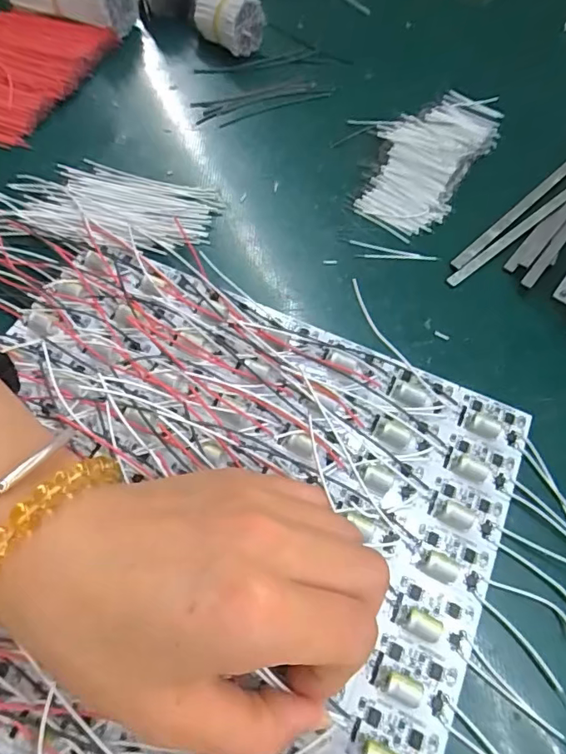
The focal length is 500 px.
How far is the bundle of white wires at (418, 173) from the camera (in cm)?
31.9
